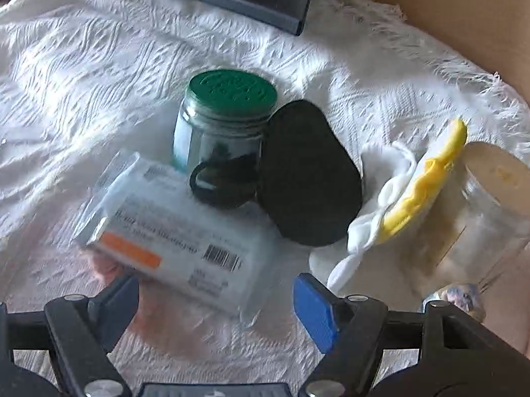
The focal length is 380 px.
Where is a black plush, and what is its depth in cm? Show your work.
Pixel: (309, 185)
Opposite edges: (269, 122), (341, 238)
Size in pixels = √((341 − 269)² + (238 − 122)²) = 137 px
True size ≈ 9.4 cm
Distance = focal length × true size / size in pixels = 380 × 9.4 / 137 = 26.1 cm
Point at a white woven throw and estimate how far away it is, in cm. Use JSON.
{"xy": [79, 70], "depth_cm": 36.4}
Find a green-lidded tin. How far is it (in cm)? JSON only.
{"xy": [228, 106], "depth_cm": 24.4}
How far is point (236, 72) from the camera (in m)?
0.279
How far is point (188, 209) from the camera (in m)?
0.241
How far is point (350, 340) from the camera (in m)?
0.072
